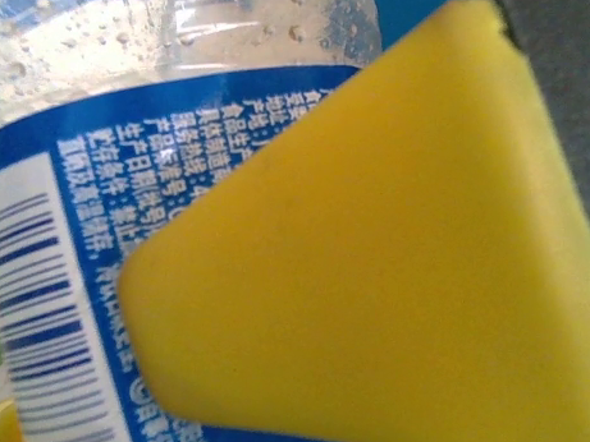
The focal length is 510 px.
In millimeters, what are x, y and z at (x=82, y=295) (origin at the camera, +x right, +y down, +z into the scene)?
(-21, 7, 51)

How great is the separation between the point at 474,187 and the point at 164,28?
0.128ft

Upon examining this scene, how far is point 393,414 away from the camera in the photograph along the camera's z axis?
0.126ft

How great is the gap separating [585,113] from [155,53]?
4.2 centimetres

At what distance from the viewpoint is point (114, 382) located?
0.167 feet

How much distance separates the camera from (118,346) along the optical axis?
51 mm

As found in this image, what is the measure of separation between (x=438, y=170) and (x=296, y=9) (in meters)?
0.038

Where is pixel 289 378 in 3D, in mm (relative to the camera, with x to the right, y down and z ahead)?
(0, 13, 42)

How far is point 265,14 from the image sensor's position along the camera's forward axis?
6.0 cm

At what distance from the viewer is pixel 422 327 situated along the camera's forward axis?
1.44 inches

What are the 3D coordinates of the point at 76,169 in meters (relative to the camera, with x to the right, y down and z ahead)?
(-0.022, -0.005, 0.051)

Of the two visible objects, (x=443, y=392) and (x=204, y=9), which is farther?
(x=204, y=9)

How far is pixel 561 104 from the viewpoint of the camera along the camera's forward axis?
0.035 meters

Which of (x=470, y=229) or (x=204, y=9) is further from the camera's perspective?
(x=204, y=9)

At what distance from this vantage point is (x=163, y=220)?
52mm

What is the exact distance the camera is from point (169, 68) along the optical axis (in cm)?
5.4

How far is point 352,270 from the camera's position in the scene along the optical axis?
0.038 meters

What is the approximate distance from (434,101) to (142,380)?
0.038 meters

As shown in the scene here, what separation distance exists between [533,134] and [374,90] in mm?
11

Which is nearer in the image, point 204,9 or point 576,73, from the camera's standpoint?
point 576,73
